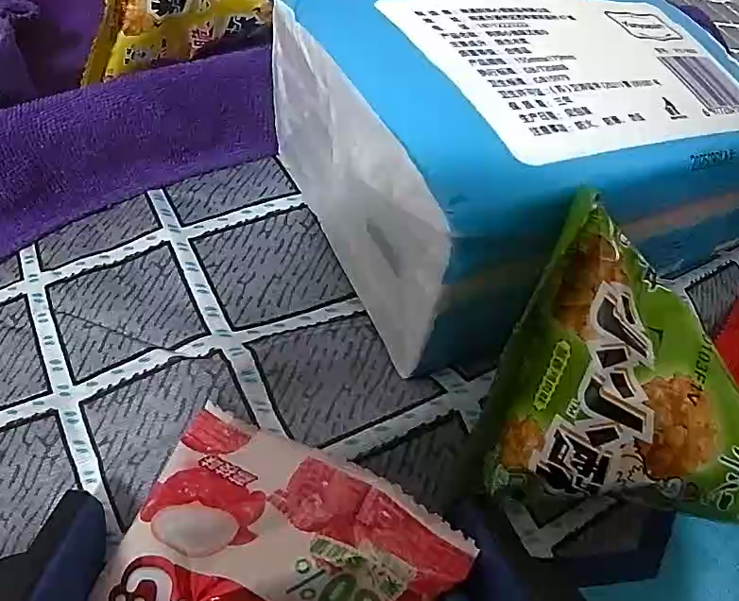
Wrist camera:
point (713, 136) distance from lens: 12.6 centimeters
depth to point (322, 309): 14.5 centimeters
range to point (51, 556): 7.5 centimeters
